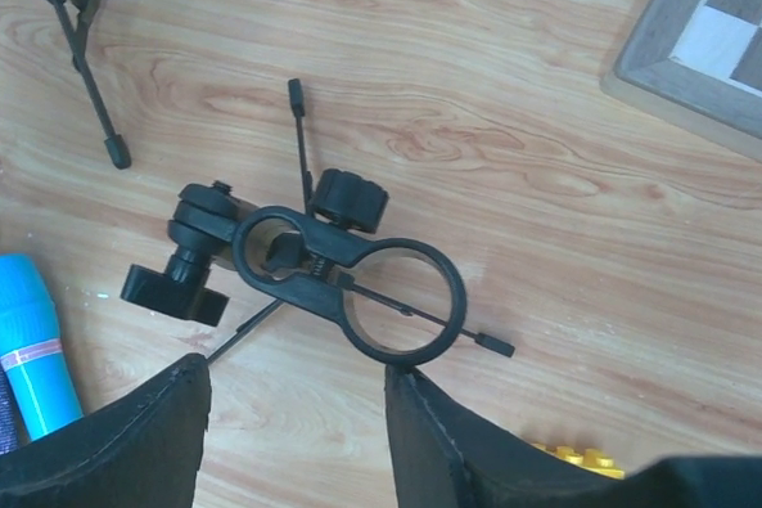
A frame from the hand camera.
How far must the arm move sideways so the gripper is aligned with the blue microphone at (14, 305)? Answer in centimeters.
Lining my fingers up with the blue microphone at (14, 305) takes a sideways move of 18.3 cm to the left.
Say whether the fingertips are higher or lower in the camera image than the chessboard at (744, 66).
In the camera image, the fingertips appear lower than the chessboard at (744, 66).
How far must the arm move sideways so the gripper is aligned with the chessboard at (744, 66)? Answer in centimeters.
Lining my fingers up with the chessboard at (744, 66) takes a sideways move of 23.6 cm to the right.
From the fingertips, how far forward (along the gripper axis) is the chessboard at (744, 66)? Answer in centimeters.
The approach depth from the fingertips to the chessboard at (744, 66) is about 20.6 cm.
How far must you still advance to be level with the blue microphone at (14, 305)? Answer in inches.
The blue microphone at (14, 305) lies ahead of the gripper tips, along the gripper axis, by 5.3 in.
